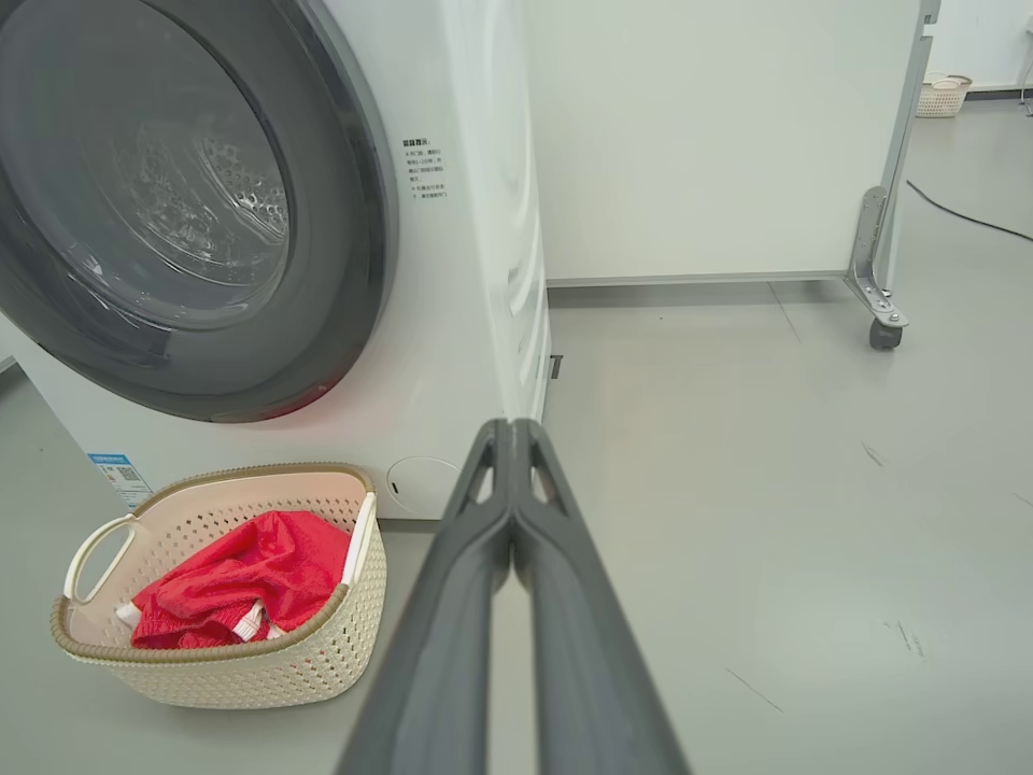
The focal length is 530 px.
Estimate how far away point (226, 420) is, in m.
0.51
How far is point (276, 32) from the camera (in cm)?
32.6
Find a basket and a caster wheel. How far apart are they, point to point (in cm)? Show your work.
Basket: at (297, 668), depth ≈ 41.1 cm
Caster wheel: at (885, 337), depth ≈ 77.4 cm
Gap across the image ≈ 80.6 cm
Depth gap = 77.4 - 41.1 = 36.3 cm
Distance = √(gap across the image² + depth gap²) = √(80.6² + 36.3²) = 88.4 cm
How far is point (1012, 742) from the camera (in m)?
0.35
